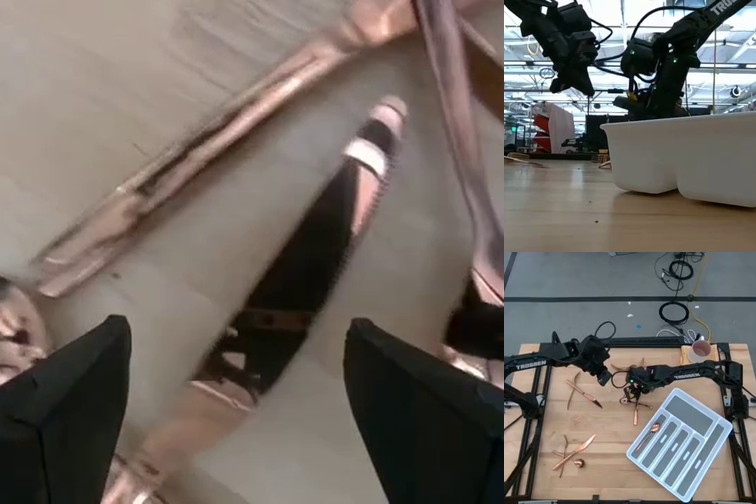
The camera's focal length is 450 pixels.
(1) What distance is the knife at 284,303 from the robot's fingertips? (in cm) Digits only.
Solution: 1.7
